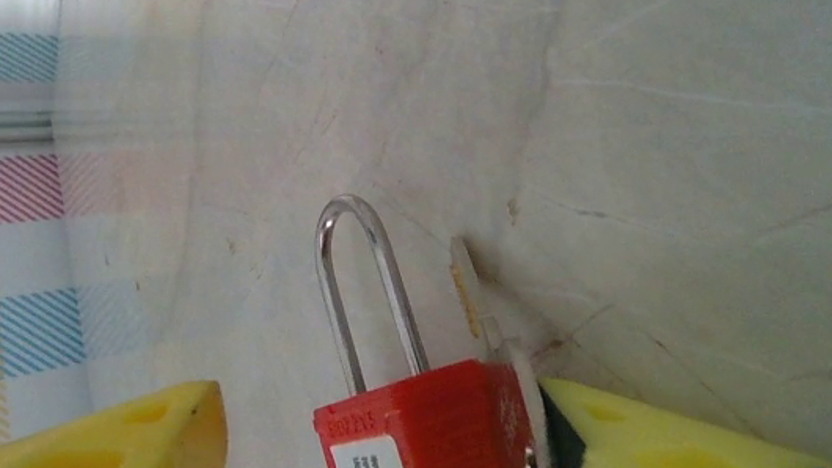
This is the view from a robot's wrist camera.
Q1. Does the ray from the fingers go within 1.7 in of the red padlock @ (430, 459)?
A1. Yes

Q2. Which side would I find the silver key @ (476, 302) on relative to my fingers, left or right?
A2. Right

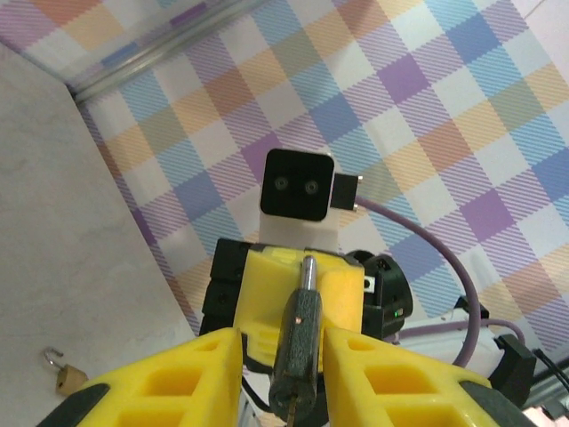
Q3. Which side would I find the padlock @ (61, 376) on relative to my fingers, left or right?
A3. Left

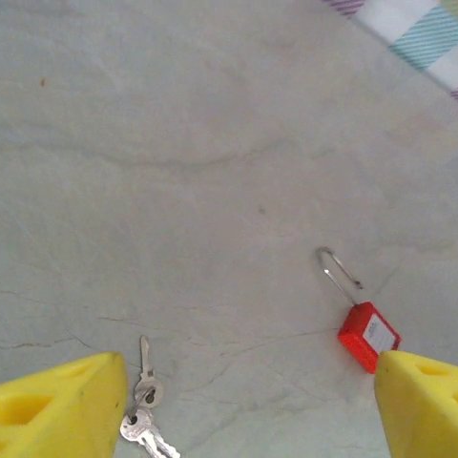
Q4. Which side would I find the red padlock @ (367, 336) on relative to my fingers, left or right?
A4. Right

